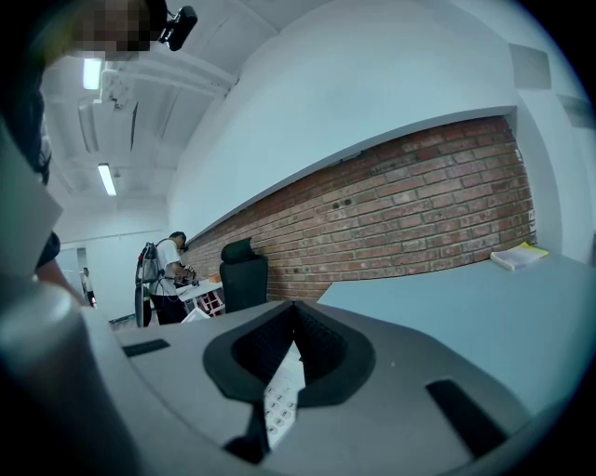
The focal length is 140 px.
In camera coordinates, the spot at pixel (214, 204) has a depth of 129 cm.
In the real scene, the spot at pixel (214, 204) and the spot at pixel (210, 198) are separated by 12 cm, point to point.
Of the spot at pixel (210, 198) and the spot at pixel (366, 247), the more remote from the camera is the spot at pixel (210, 198).
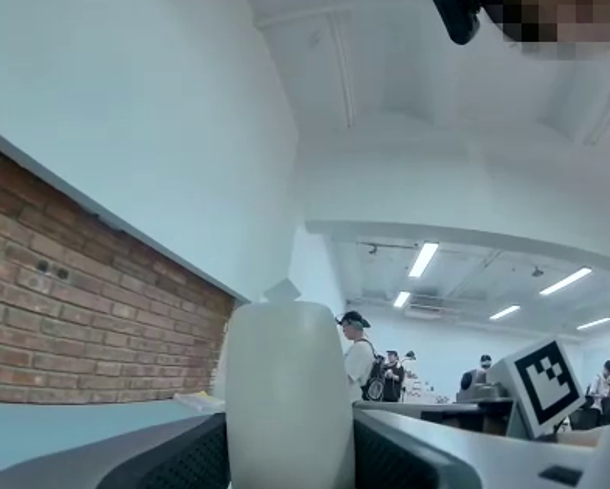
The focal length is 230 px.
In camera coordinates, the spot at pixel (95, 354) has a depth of 59 cm.
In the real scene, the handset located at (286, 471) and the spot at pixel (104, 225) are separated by 97 cm, point to point.
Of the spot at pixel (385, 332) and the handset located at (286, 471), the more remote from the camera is the spot at pixel (385, 332).
